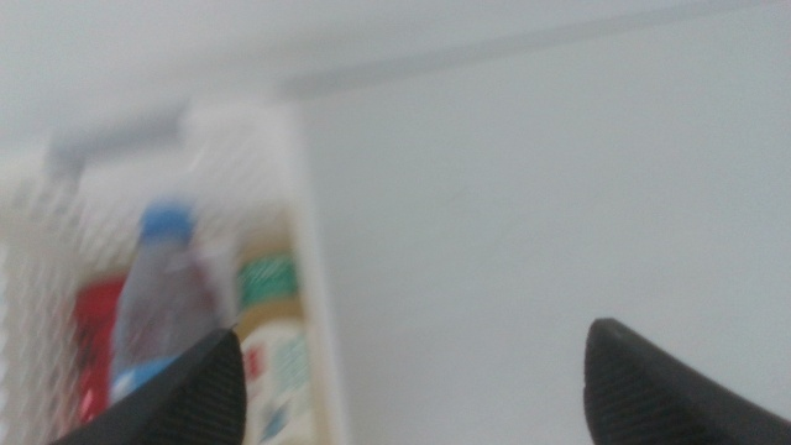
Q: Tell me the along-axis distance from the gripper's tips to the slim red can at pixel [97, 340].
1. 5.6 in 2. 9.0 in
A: 2
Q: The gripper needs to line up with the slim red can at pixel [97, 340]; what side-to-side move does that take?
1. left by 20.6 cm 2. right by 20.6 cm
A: 1
